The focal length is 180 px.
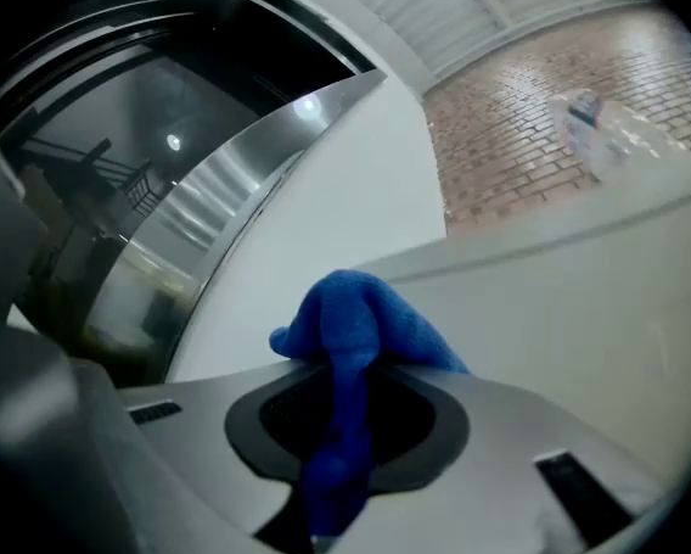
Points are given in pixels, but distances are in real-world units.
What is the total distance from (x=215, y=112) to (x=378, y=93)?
0.639 metres

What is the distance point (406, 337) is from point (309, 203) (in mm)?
196

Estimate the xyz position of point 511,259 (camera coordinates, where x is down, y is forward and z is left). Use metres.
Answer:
(-0.008, 0.082, -0.094)

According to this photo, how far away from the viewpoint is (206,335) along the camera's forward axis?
0.124 m

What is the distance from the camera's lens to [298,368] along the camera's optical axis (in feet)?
0.272

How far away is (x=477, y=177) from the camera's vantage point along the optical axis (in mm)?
619

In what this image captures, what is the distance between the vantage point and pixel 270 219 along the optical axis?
7.03 inches

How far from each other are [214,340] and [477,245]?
209 mm

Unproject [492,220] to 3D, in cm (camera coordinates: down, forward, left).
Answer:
(-18.1, 50.1, -49.3)

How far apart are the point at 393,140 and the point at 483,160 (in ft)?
1.648

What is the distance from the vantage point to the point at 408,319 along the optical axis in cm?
8.9

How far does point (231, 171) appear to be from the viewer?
0.150 m

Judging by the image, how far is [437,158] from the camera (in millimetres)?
908

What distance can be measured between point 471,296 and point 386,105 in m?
0.867

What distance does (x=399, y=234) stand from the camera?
0.371 metres

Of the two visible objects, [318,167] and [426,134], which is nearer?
[318,167]

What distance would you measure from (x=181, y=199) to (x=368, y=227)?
0.833 ft

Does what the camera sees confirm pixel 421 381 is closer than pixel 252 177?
Yes

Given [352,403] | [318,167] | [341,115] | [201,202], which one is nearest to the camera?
[352,403]

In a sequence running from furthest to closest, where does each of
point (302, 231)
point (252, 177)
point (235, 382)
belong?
point (302, 231)
point (252, 177)
point (235, 382)

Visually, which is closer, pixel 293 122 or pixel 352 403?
pixel 352 403

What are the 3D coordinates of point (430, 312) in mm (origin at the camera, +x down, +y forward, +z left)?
(23, 111, -54)

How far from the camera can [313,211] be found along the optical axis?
223 mm
